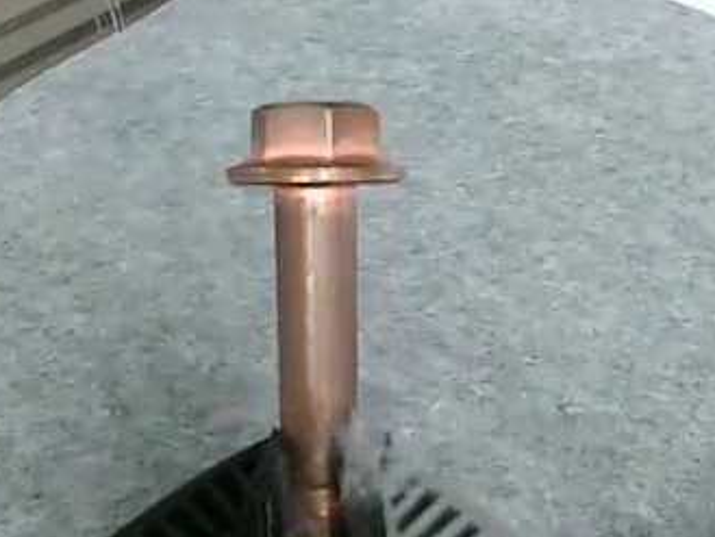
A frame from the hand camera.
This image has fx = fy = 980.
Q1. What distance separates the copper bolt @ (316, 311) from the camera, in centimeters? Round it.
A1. 12 cm

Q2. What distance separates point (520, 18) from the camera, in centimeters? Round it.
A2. 55 cm

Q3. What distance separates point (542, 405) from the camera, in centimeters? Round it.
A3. 37 cm

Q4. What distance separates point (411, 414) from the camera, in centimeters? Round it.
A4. 38 cm

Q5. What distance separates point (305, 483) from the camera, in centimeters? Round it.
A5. 13 cm

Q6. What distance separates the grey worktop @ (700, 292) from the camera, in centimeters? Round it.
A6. 41 cm

